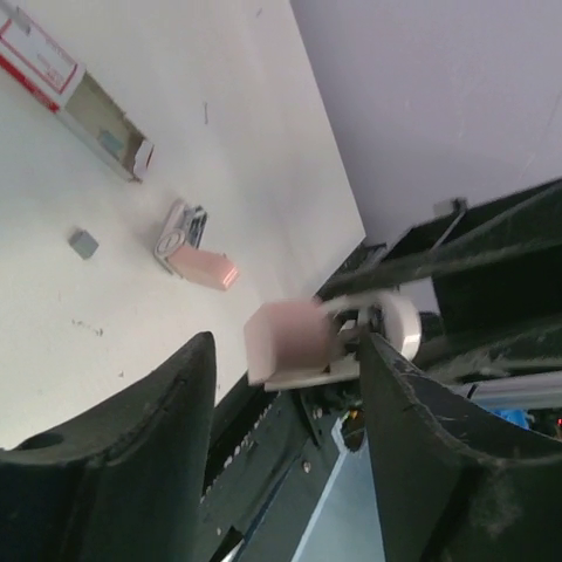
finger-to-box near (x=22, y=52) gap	25.2 centimetres
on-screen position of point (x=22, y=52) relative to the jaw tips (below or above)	above
